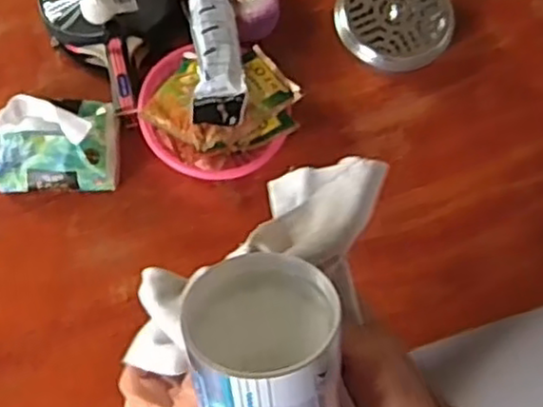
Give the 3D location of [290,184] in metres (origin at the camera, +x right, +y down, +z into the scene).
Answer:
(0.011, -0.011, 0.391)

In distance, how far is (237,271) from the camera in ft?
0.98

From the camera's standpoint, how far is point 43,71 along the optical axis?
856 mm

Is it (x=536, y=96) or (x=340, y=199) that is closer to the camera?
(x=340, y=199)

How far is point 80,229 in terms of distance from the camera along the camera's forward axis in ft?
2.60

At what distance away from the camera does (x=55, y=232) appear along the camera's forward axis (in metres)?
0.79

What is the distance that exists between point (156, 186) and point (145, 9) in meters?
0.22

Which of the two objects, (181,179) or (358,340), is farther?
(181,179)

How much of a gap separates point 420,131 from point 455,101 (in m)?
0.06

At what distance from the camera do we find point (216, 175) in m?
0.82

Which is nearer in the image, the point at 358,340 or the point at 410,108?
the point at 358,340

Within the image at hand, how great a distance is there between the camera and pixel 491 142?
880 millimetres

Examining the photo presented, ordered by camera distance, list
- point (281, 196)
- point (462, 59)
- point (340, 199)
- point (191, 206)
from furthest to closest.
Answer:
point (462, 59), point (191, 206), point (281, 196), point (340, 199)

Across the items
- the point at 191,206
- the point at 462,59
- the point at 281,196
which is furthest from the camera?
the point at 462,59

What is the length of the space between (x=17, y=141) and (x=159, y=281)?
0.46 m

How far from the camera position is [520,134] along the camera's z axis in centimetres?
87.7

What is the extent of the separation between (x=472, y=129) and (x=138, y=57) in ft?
1.39

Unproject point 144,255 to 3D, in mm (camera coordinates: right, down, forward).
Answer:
(-144, 59, 783)

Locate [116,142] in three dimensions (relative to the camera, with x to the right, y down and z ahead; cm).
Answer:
(-17.9, -7.1, 80.1)

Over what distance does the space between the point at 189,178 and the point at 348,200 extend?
50.3 centimetres

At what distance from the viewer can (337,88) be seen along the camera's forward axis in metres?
0.88

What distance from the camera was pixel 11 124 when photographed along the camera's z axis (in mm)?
753

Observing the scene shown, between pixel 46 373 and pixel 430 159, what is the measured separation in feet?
1.70
